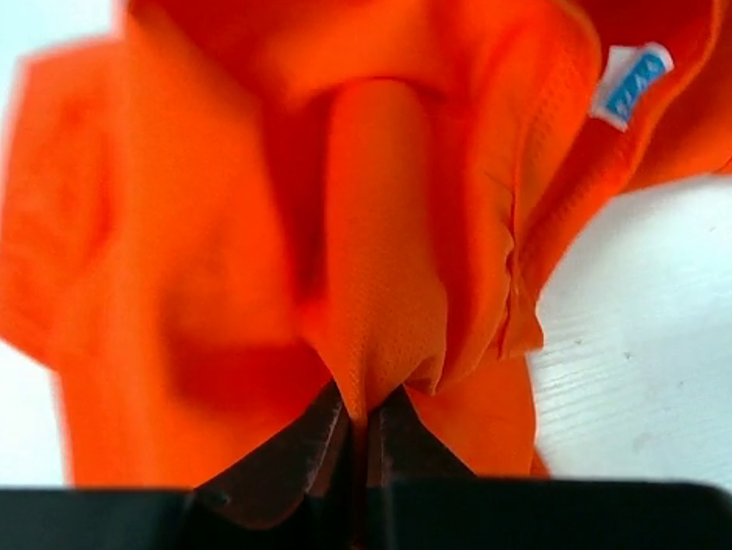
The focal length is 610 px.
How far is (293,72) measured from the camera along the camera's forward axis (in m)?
0.187

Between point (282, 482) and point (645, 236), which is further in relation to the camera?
point (645, 236)

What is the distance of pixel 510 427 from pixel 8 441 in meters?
0.277

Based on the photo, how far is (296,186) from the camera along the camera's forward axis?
19.3 centimetres

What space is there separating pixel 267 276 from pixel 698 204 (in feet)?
0.553

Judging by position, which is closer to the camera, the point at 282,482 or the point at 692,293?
the point at 282,482

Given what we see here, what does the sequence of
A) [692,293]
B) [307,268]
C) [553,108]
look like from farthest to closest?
[692,293], [307,268], [553,108]

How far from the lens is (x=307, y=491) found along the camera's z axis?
75 mm

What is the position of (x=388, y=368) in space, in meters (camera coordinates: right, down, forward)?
(0.005, 0.019, 0.123)

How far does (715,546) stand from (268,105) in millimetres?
181

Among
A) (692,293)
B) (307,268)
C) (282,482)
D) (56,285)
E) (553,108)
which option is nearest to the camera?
(282,482)

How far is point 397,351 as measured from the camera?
127 millimetres

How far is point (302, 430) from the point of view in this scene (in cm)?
10.3

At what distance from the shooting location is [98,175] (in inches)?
9.84

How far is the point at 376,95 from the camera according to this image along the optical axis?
0.578ft

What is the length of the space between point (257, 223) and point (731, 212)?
181 millimetres

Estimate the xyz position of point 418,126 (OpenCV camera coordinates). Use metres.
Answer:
(0.015, -0.042, 0.175)

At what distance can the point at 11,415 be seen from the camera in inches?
13.02

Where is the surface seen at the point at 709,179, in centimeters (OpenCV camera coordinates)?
(13.3, -3.7, 23.2)

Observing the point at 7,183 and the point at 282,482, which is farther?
the point at 7,183

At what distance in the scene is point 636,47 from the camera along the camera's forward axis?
194 mm

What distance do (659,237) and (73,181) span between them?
23.8cm

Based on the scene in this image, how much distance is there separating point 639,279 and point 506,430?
0.275ft
